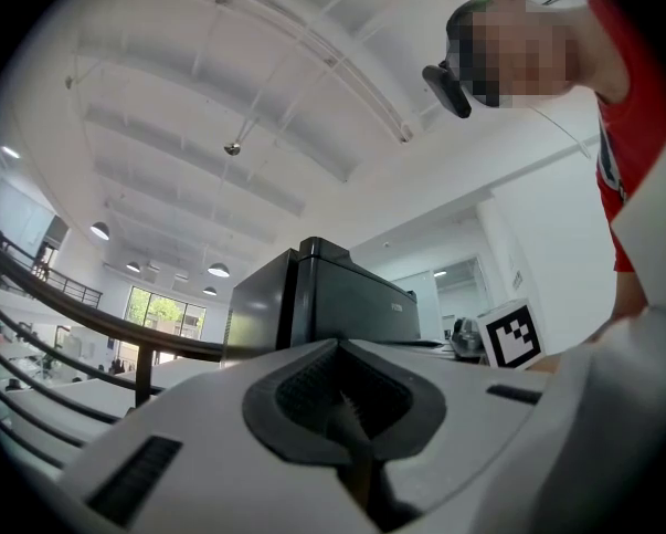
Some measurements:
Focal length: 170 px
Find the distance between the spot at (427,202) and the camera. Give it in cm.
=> 147.7 cm
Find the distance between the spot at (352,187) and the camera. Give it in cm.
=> 257.0 cm
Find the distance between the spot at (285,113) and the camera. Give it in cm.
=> 178.3 cm
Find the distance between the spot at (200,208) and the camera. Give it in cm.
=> 353.6 cm
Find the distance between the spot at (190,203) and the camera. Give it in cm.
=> 339.7 cm
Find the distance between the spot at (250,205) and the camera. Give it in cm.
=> 364.1 cm
